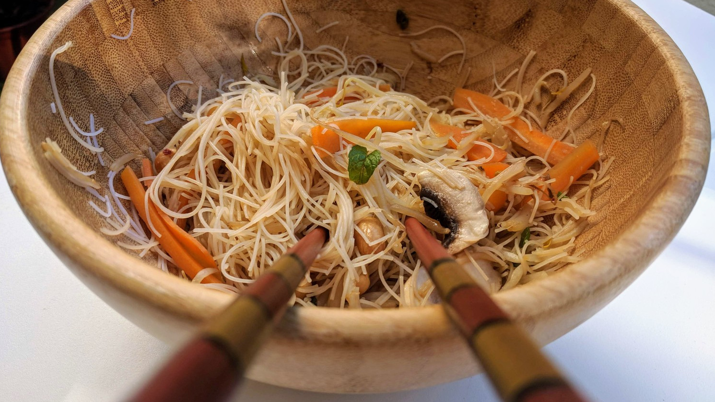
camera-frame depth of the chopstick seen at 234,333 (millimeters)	133
